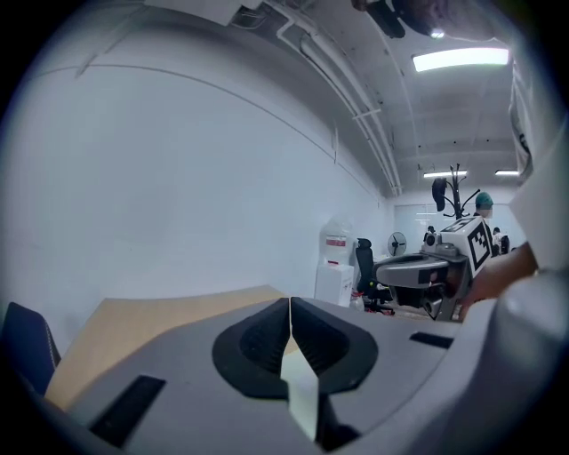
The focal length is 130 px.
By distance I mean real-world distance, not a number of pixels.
- Euclidean distance the spot at x=394, y=207 to the spot at x=381, y=300: 3.657 m
- lens-to-spot at x=394, y=207 distance: 3.779 m
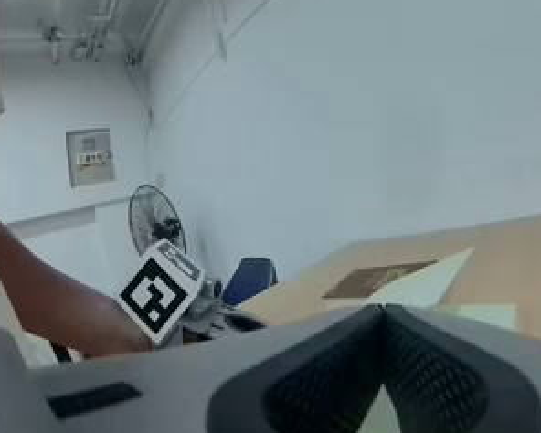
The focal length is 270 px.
- Euclidean distance the spot at x=364, y=84 to the spot at x=265, y=198: 0.911 m
- lens-to-spot at x=364, y=84 distance: 0.978 m
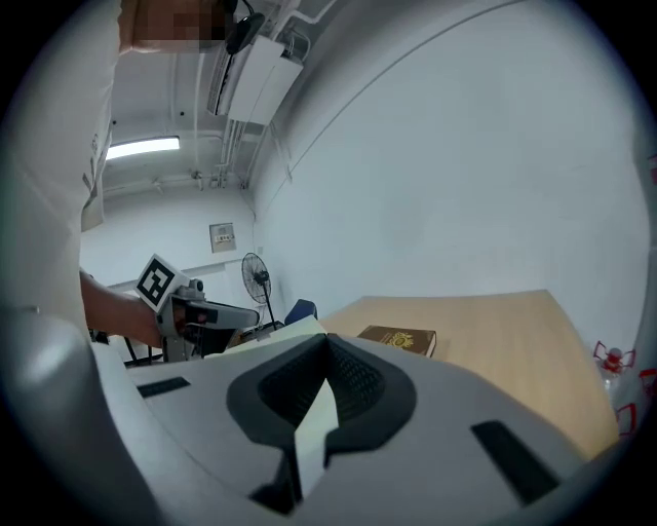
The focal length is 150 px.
- Euclidean distance the spot at x=413, y=283 to the spot at x=222, y=207: 3.373 m
- lens-to-spot at x=291, y=195 distance: 1.690 m
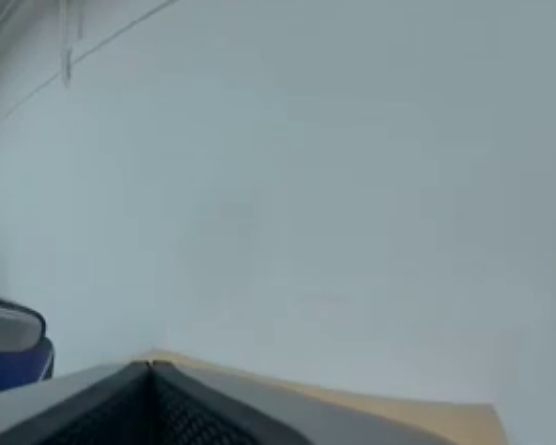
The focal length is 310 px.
- Euclidean distance the spot at x=294, y=83 to the spot at x=424, y=96: 0.353 m
- lens-to-spot at x=172, y=106 distance: 1.058 m
